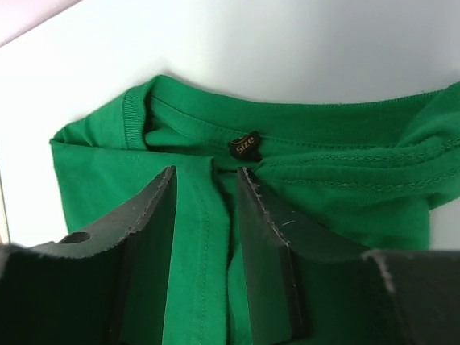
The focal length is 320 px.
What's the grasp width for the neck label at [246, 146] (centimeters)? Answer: My estimate is 1.4 cm.
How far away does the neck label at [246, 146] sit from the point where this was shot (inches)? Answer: 5.6 in.
